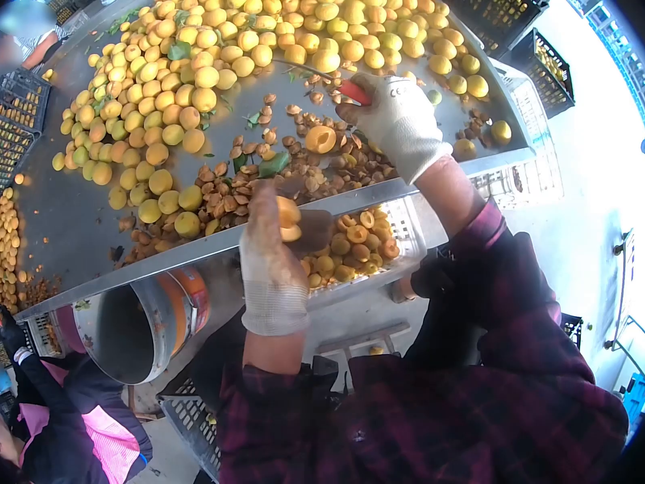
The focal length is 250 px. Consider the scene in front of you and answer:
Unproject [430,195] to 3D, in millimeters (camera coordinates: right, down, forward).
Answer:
(112, -47, 234)

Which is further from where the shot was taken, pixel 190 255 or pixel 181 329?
pixel 181 329

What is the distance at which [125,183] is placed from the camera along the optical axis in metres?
0.328

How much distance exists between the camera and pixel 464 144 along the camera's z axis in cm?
34.5

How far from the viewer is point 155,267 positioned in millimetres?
307

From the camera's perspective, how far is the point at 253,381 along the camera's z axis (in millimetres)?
212

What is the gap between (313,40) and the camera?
344 mm

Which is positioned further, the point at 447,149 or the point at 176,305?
the point at 176,305

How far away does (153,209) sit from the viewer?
0.327 m

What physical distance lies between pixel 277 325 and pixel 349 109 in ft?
0.794

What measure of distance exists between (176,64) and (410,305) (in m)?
0.952

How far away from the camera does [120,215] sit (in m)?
0.349

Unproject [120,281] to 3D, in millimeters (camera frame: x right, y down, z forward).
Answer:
(-332, 67, 303)

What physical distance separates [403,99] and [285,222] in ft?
0.575

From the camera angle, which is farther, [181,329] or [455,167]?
[181,329]

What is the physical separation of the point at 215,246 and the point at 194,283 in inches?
16.98

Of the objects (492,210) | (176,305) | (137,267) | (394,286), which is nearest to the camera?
(492,210)

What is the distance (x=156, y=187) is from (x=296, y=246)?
0.891 feet

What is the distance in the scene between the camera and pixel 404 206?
0.526m

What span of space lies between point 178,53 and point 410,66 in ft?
1.542

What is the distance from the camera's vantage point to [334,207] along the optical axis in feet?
1.048

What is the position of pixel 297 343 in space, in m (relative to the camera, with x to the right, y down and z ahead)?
(-0.024, 0.101, 0.230)

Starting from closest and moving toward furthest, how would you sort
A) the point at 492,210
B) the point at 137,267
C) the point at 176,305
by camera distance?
1. the point at 492,210
2. the point at 137,267
3. the point at 176,305
